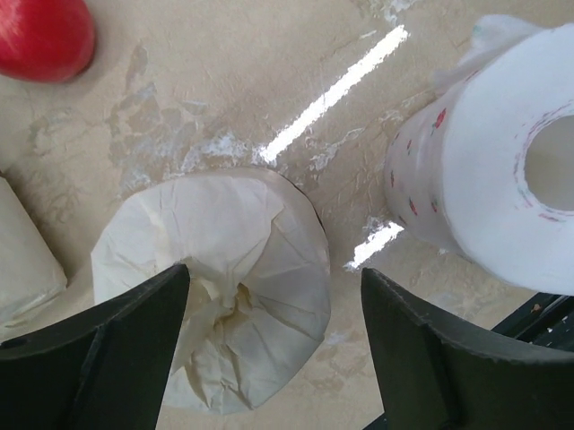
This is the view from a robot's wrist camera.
As seen in the photo, from the gripper the red apple is off to the left.
Horizontal centring requires the bare white roll at (479, 166) to move toward the left.
Judged by distance to the camera, the cream-wrapped paper towel roll at (247, 236) versus the red apple is closer.
Pushing the red apple to the bare white roll at (479, 166) moves it, in depth from the camera, closer
